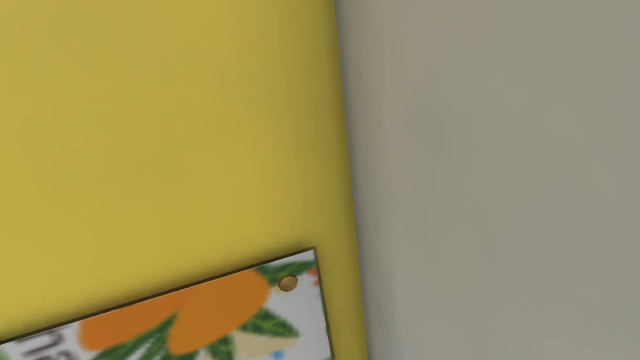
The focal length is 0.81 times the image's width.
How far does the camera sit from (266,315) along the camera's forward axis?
0.829ft

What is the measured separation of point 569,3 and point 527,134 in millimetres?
31

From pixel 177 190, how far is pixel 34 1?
0.086 meters

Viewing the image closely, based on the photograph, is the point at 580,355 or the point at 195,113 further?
the point at 195,113

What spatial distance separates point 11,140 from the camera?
191 millimetres

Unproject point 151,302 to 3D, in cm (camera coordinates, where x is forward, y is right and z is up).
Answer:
(22.9, -7.4, -5.4)

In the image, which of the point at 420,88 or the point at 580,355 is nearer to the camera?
the point at 580,355

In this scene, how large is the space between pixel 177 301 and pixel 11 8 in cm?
13.2

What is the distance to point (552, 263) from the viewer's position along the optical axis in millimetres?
123

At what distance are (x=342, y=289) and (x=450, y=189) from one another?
0.428 ft

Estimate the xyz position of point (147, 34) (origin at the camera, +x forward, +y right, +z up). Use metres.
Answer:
(0.192, -0.063, 0.053)

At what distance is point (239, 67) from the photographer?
0.209m

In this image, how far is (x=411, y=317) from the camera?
220mm

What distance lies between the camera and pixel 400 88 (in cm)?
17.5

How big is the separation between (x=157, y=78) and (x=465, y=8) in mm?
121

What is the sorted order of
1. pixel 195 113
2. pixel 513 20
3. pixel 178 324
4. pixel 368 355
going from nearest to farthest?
pixel 513 20 → pixel 195 113 → pixel 178 324 → pixel 368 355

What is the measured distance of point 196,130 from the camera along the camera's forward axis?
0.700 feet

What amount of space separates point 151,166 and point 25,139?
46mm

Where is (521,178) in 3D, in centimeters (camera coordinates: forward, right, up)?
(12.6, 4.9, 0.0)

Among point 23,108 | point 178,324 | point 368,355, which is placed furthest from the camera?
point 368,355

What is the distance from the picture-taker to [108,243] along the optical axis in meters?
0.220

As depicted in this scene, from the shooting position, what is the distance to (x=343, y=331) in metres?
0.288
